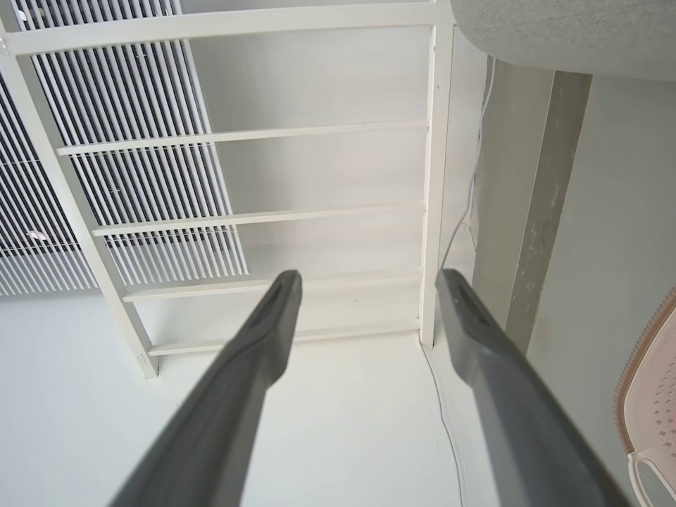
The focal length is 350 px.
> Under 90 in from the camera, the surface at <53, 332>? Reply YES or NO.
YES
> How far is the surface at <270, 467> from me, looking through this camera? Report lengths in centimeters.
96.8 cm
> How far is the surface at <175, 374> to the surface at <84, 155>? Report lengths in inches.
25.6 in
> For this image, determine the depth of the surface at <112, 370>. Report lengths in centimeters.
107.9 cm
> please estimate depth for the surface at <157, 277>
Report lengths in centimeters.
97.1 cm
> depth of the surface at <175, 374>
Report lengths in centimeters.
106.0 cm
